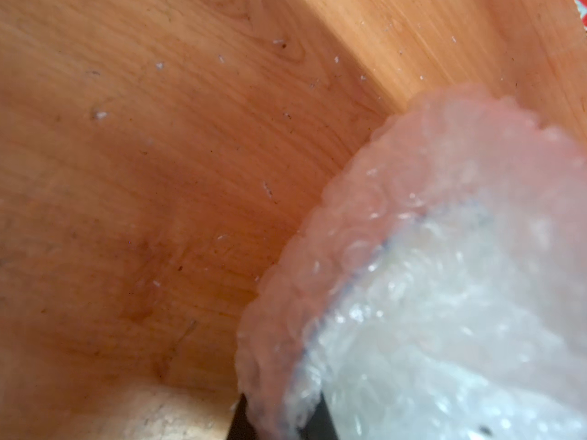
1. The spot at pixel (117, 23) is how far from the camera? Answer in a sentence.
The camera is separated from the spot at pixel (117, 23) by 0.089m.
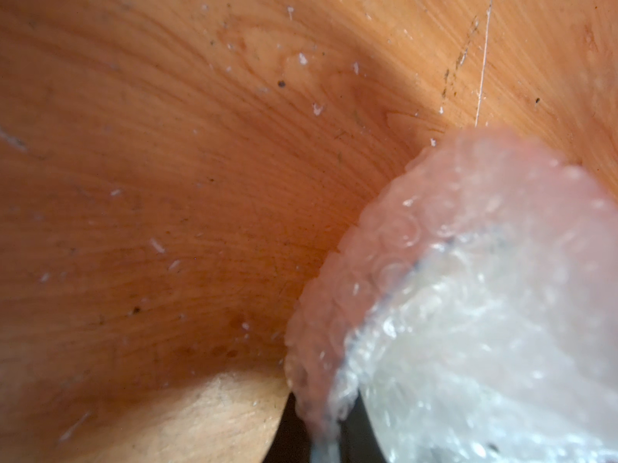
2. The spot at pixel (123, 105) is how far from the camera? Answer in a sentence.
The camera is separated from the spot at pixel (123, 105) by 0.074m.
